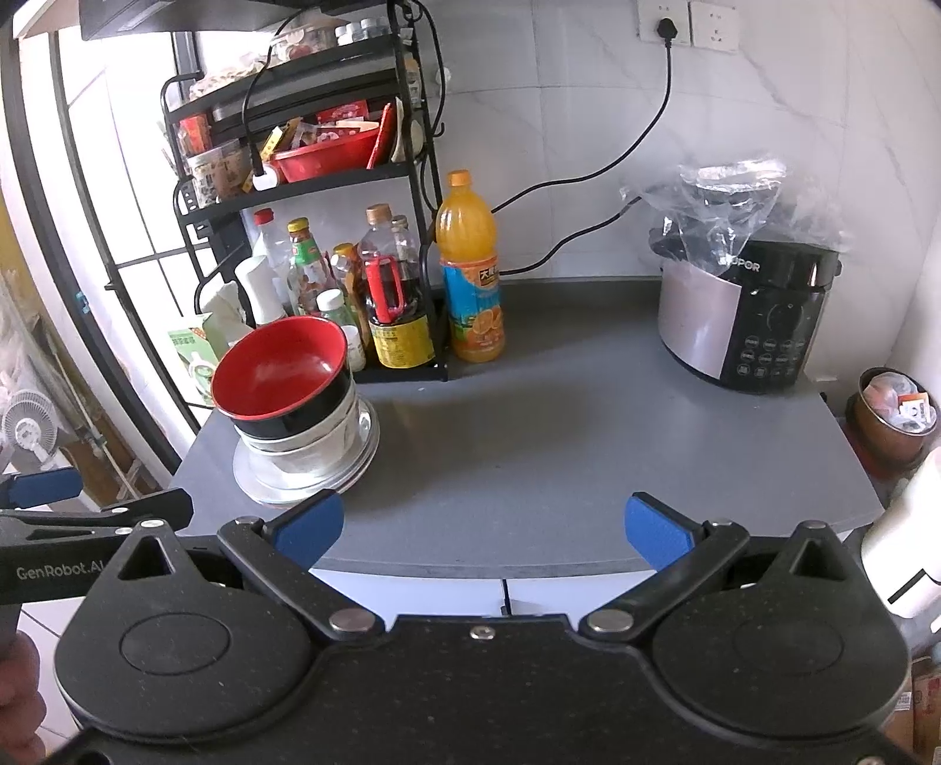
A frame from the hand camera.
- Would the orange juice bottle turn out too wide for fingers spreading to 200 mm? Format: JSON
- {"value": false}
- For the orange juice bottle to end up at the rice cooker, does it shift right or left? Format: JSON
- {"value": "right"}
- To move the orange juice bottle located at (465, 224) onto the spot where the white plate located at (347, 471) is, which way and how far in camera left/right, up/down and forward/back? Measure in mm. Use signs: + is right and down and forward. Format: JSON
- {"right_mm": -132, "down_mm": 307, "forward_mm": -68}
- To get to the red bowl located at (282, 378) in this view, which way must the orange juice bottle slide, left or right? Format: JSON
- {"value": "left"}
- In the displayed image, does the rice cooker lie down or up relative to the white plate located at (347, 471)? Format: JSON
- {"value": "up"}
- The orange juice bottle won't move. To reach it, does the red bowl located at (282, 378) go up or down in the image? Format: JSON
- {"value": "up"}
